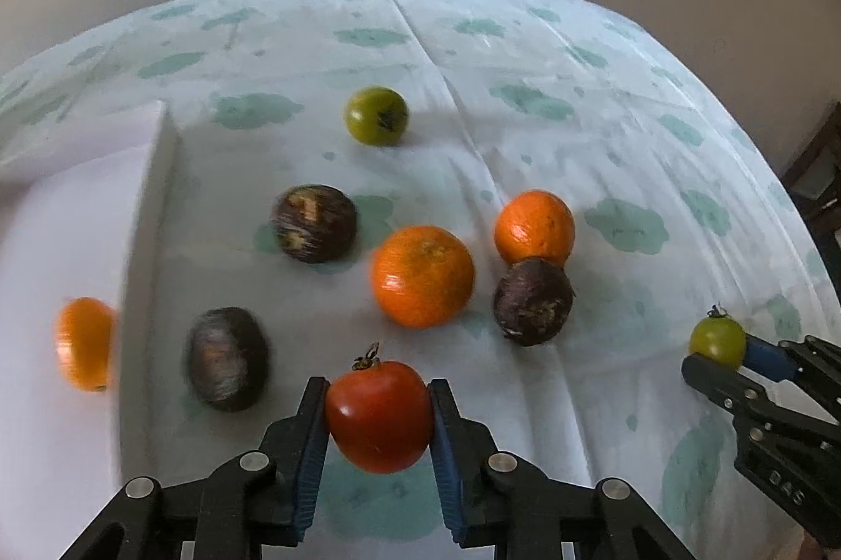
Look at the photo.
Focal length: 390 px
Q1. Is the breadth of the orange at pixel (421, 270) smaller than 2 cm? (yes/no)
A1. no

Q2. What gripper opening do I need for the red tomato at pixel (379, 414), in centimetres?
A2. 3.1 cm

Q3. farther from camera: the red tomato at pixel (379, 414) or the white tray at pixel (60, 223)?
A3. the white tray

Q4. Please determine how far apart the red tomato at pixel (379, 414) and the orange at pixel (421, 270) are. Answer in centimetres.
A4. 6.2 cm

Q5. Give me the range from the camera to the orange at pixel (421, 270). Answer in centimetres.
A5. 14.3 cm

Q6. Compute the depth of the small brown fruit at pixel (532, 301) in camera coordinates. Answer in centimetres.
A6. 14.7 cm

